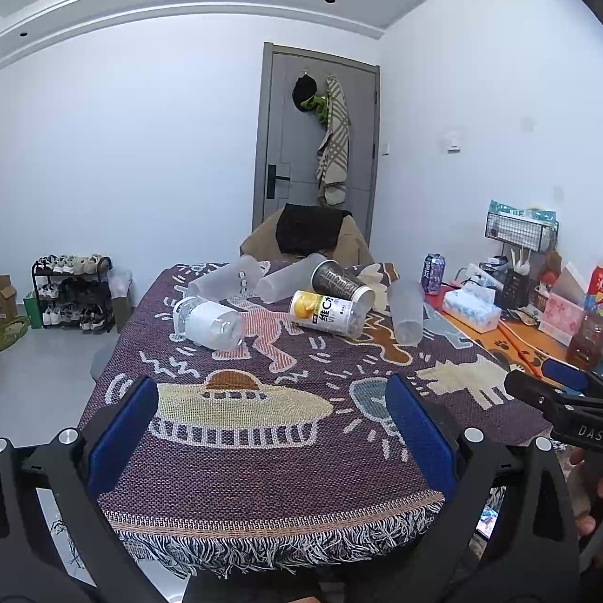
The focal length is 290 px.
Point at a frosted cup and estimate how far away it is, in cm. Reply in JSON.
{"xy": [237, 278], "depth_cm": 61.7}
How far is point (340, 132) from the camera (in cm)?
166.3
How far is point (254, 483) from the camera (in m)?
0.227
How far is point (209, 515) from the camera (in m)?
0.189
